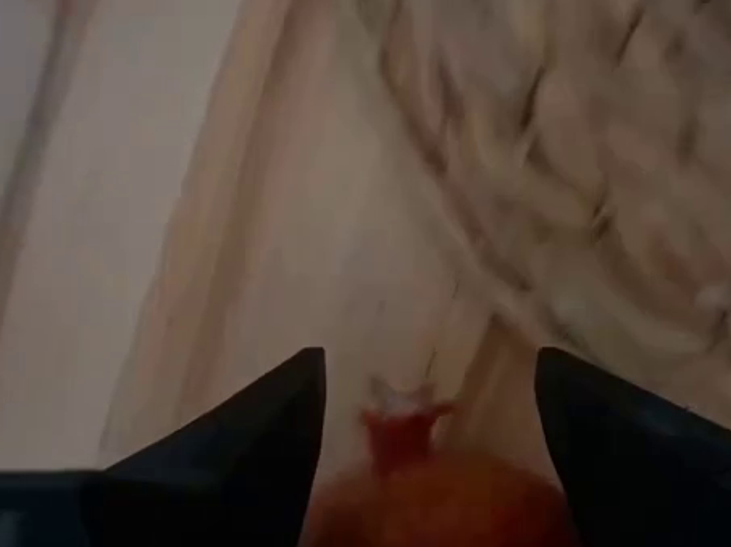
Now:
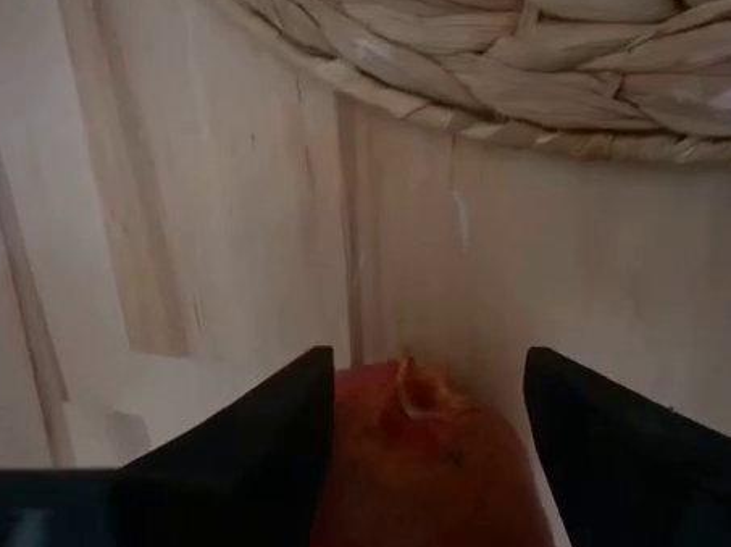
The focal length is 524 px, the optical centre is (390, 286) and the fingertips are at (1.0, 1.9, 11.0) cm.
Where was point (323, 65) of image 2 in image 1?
[510, 294]
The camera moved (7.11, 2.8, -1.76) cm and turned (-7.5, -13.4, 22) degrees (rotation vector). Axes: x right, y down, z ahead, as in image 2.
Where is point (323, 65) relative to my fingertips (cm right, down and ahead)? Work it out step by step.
Match in image 1: (510, 294)
Lens distortion: small
With the camera's turn undone = (510, 294) rotated by (7.5, 13.4, -22) degrees = (628, 149)
Shift in x = 628 - 323 = 305 px
Pixels from centre = 628 - 390 = 238 px
Depth = (focal length × move right - pixels from centre × move ahead) / shift = (524 × 7.11 - 238 × (-1.76)) / 305 = (3725.64 - (-418.88)) / 305 = 4144.52 / 305 = 13.6 cm
Right of the camera = (x - centre x) × depth / focal length = (323 - 390) × 13.6 / 524 = -1.7 cm
Down from the camera = (y - centre y) × depth / focal length = (65 - 286) × 13.6 / 524 = -5.7 cm
Offset = (right, down, depth) - fingertips = (-1.7, -5.7, 13.6) - (1.0, 1.9, 11.0) = (-2.7, -7.6, 2.6) cm
Would the fingertips close on that exact spot? no
